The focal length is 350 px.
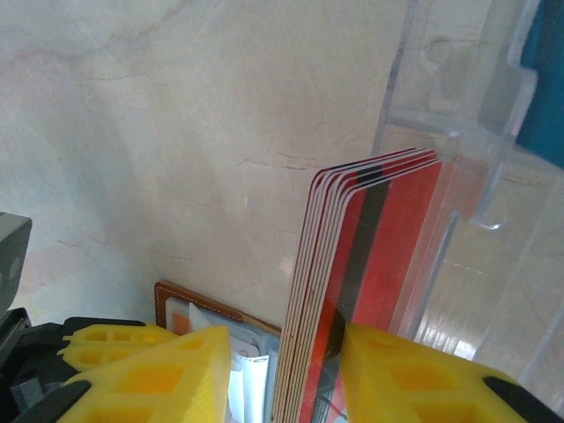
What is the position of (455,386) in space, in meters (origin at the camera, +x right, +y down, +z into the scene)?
(0.032, 0.031, 0.061)

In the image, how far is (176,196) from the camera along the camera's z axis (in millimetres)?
170

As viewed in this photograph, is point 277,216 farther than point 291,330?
Yes

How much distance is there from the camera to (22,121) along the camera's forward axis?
0.712ft

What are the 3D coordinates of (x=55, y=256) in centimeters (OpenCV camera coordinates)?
(-16.3, 3.2, 25.1)

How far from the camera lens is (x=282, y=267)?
5.95 inches

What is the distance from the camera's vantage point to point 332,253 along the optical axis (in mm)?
71

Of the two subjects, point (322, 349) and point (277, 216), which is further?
point (277, 216)

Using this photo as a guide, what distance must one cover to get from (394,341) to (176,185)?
0.409 feet

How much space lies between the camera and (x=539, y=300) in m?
0.106

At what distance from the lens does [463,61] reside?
0.097 metres

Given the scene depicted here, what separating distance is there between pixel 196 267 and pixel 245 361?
2.10 inches

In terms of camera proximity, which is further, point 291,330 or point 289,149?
point 289,149

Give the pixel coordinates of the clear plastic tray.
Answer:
(458, 132)

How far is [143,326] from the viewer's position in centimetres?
18.7

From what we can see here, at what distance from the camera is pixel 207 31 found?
134mm

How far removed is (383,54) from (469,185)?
49mm

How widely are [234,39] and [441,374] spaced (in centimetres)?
12.5
